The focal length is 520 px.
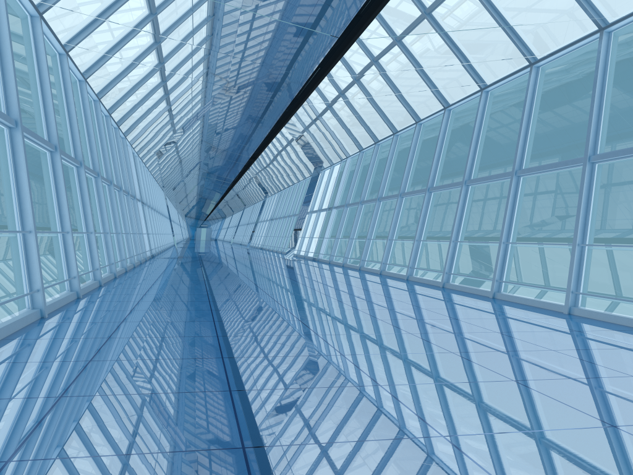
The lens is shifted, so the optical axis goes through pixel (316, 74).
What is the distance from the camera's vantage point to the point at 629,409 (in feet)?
10.4

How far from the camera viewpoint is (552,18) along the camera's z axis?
7791mm

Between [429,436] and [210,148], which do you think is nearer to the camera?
[429,436]

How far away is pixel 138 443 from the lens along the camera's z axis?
2473 millimetres

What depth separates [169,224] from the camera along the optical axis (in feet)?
71.9

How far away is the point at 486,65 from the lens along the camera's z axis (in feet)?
33.5

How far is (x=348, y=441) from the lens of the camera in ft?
8.39

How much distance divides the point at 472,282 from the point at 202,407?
112 ft

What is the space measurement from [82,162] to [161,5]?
4.57 meters

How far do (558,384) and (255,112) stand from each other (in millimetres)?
9023

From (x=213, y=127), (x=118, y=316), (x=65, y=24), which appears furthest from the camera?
(x=213, y=127)

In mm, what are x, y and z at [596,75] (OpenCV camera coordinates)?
(4647, 14, 8695)

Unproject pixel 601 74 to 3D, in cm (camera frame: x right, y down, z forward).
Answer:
(475, 0, 871)

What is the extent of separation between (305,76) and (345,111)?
3689 mm

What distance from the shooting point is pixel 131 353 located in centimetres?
433

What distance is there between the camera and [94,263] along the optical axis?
9.83 meters

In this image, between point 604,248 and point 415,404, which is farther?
point 604,248

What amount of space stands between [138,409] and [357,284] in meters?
9.06

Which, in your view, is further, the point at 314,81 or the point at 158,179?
the point at 158,179

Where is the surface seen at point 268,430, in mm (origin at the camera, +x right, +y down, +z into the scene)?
(-246, 1826, 2687)

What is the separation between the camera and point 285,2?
648 centimetres

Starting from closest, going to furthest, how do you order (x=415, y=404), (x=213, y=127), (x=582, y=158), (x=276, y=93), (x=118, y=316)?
1. (x=415, y=404)
2. (x=118, y=316)
3. (x=582, y=158)
4. (x=276, y=93)
5. (x=213, y=127)

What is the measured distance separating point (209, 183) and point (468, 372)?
89.6 feet
